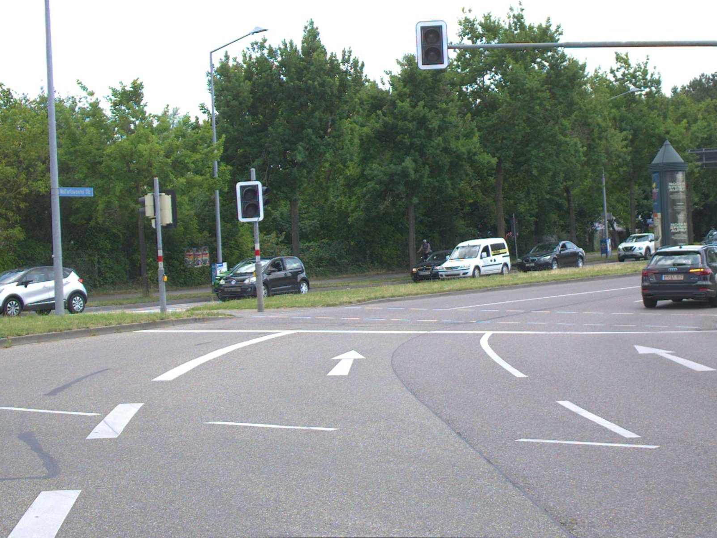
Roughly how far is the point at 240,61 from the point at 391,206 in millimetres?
17744

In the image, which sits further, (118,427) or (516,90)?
(516,90)

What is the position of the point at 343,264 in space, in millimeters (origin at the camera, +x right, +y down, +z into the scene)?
(-742, -205, 76697)

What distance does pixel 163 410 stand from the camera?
14.8 m

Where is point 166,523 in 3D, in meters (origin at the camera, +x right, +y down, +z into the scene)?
(-1.07, 1.41, 8.57)

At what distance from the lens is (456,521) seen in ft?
27.7

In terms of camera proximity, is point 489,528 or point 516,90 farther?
point 516,90

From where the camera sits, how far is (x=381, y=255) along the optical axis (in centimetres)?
7996

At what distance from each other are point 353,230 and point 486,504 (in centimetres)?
7033

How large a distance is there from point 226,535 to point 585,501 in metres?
2.18

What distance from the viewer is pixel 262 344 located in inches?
985

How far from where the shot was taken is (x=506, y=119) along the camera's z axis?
77.8m

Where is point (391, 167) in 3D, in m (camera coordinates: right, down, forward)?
(1.54, -4.64, 70.89)

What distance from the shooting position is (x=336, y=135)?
210 feet

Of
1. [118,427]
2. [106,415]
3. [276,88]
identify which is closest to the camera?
[118,427]

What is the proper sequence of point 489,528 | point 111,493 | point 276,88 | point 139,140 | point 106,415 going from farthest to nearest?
point 276,88 → point 139,140 → point 106,415 → point 111,493 → point 489,528

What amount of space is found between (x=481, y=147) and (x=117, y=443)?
61849 mm

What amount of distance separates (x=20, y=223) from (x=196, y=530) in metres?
50.5

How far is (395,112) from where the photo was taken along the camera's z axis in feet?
232

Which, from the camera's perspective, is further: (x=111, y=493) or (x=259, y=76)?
(x=259, y=76)

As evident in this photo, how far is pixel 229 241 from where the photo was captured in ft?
226

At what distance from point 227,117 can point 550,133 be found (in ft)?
76.0

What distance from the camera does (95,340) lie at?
90.8 ft
